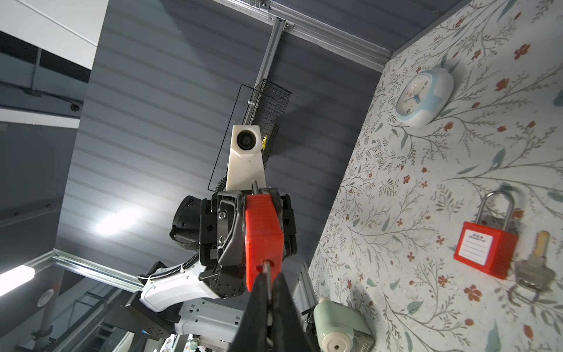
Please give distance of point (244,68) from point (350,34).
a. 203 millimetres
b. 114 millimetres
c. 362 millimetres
c.
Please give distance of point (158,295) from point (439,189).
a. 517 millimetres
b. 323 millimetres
a.
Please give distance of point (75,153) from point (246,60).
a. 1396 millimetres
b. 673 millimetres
b.
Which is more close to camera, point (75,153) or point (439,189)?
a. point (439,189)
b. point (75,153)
a.
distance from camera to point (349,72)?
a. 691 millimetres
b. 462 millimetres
a.
